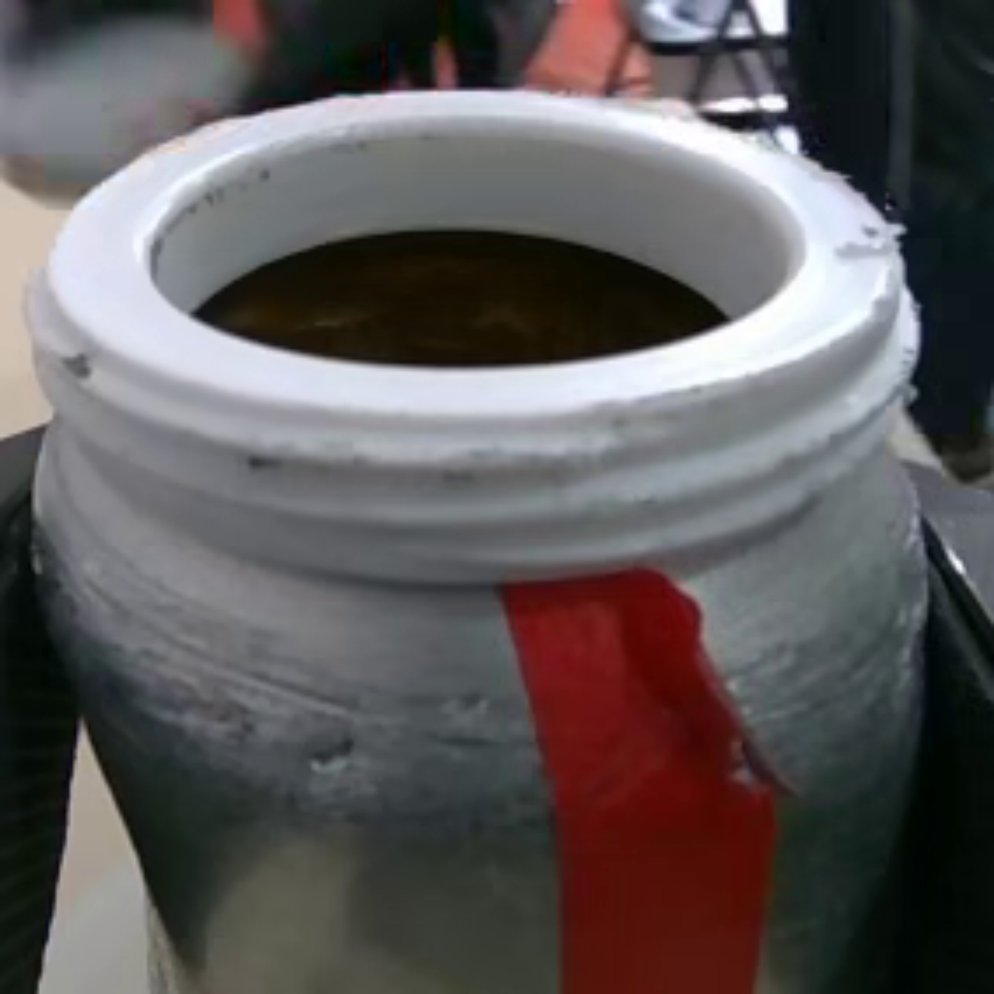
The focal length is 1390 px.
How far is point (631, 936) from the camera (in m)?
0.063
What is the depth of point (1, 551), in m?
0.077
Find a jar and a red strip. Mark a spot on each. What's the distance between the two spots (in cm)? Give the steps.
Jar: at (502, 677), depth ≈ 5.9 cm
Red strip: at (663, 799), depth ≈ 6.0 cm
Difference across the image ≈ 0.9 cm
Depth difference = 6.0 - 5.9 = 0.1 cm
Distance = √(difference across the image² + depth difference²) = √(0.9² + 0.1²) = 0.9 cm
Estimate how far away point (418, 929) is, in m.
0.064
